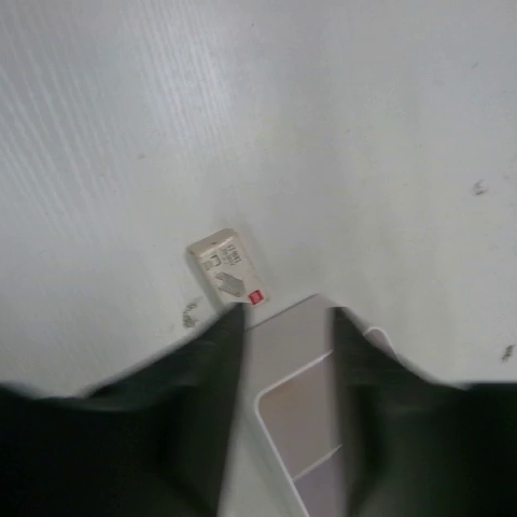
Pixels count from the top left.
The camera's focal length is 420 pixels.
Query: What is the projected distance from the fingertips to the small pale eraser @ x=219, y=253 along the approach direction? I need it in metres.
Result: Around 0.092 m to go.
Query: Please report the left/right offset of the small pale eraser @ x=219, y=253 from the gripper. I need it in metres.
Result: Something like 0.048 m left.
